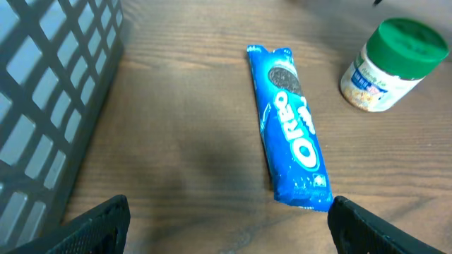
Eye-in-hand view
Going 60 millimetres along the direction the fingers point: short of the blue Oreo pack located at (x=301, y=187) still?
Yes
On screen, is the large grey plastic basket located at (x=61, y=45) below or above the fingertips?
Above
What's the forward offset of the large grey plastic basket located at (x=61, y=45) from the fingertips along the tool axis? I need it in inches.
Approximately 3.4 inches
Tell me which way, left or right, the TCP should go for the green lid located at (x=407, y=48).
Right
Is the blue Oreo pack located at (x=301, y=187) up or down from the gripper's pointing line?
Down
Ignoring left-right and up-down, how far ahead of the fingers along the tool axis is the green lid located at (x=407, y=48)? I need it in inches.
Approximately 6.0 inches
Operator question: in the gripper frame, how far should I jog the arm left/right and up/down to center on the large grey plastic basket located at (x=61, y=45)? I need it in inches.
4.3 inches left, 2.2 inches up
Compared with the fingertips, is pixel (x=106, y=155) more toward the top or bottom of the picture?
Top
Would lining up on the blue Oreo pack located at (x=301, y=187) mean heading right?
Yes
